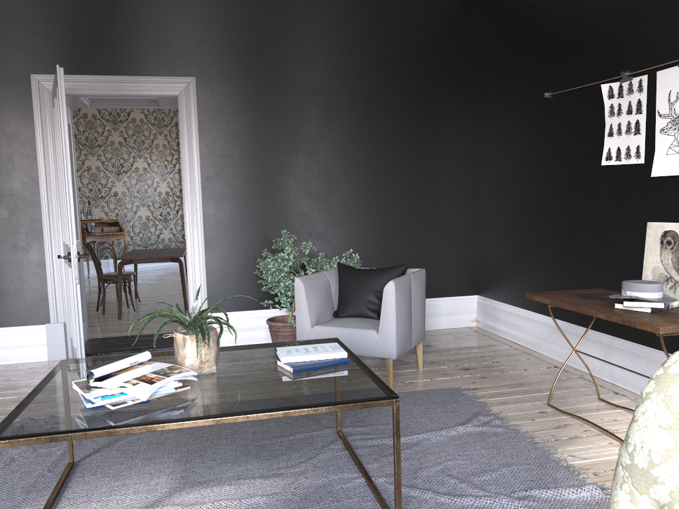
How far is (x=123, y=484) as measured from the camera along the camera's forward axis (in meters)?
2.82

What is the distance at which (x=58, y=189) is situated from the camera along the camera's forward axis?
5.24 m

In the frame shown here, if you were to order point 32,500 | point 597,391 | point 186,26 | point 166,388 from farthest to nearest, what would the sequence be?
point 186,26, point 597,391, point 32,500, point 166,388

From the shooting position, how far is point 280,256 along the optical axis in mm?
4842

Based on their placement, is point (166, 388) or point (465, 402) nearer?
point (166, 388)

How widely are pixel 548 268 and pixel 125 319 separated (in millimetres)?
5024

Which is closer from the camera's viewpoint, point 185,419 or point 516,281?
point 185,419

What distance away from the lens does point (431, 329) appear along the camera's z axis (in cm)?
611

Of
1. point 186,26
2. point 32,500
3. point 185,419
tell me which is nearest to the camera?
point 185,419

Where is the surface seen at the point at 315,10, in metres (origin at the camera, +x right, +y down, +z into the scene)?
(-0.23, -2.44, 5.60)

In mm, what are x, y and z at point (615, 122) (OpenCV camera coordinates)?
(1891, -986, 4025)

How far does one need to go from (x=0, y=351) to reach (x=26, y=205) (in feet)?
4.32

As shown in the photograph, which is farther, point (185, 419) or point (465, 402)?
point (465, 402)

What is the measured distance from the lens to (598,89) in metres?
4.18

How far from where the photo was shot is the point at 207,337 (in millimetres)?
2483

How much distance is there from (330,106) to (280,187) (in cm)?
94

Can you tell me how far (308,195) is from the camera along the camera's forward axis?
18.8 feet

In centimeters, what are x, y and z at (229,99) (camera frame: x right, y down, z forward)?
(-103, -156, 550)

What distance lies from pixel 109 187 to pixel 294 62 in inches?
338

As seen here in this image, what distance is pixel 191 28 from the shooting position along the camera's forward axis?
5.37 meters

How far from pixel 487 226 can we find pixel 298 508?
4.06m

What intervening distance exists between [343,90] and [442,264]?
202cm

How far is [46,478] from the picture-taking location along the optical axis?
2910mm
